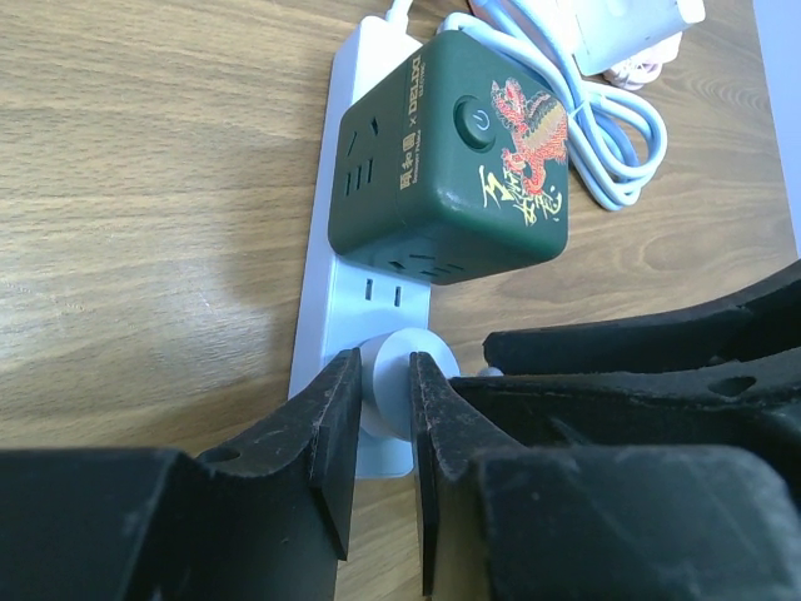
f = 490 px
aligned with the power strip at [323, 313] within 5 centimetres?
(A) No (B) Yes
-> (B)
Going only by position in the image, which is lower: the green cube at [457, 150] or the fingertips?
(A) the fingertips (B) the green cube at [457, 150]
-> (A)
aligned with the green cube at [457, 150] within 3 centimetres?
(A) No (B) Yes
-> (A)
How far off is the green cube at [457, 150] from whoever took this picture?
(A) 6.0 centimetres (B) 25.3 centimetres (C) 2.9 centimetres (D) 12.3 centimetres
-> (D)
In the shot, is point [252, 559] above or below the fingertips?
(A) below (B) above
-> (A)
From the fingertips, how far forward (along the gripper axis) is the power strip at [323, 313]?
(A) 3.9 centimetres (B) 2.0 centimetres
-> (B)
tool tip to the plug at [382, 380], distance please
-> 0.6 centimetres
